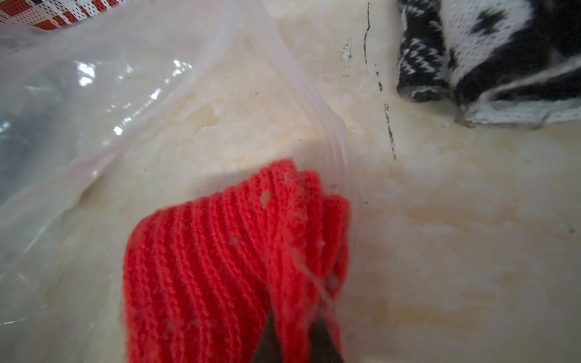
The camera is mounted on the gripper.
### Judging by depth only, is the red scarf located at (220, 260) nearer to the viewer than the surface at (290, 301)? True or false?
false

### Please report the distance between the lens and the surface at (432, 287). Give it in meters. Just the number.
0.118

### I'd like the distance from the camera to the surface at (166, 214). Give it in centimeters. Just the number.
11.4

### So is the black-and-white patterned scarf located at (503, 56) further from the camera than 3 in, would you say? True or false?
true

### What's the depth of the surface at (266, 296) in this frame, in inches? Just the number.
3.7

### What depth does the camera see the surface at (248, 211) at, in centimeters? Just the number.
10.5

